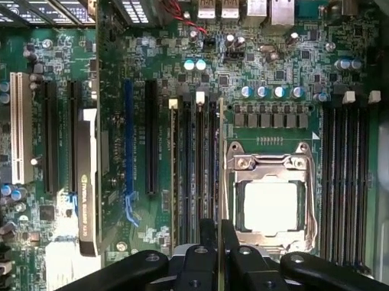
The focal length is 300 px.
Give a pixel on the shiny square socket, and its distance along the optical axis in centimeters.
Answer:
[269,206], 24.3 centimeters

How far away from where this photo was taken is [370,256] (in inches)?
9.96

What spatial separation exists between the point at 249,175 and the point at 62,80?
0.554 ft

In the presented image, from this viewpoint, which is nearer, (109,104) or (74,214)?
(109,104)

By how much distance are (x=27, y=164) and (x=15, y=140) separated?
2.0cm

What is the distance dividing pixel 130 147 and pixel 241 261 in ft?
0.522

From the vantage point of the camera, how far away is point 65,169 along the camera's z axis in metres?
0.244

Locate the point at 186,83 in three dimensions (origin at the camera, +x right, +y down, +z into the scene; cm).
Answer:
(-0.7, -5.0, 24.1)

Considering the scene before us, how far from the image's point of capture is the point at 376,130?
0.811ft

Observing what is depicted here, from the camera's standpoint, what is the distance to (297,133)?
24.6 centimetres

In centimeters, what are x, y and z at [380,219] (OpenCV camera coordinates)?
(15.5, 6.1, 24.9)

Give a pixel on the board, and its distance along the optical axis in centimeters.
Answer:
(285,50), 24.2 centimeters

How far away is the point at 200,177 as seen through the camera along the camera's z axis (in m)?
0.244

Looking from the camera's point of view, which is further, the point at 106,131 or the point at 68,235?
the point at 68,235

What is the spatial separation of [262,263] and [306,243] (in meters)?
0.171

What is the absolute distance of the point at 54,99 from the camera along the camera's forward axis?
0.237 meters

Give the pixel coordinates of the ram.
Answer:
(221,162)

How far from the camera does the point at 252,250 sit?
11.2cm

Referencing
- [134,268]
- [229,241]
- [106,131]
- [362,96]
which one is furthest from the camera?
[362,96]

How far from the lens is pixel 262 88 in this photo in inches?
9.24
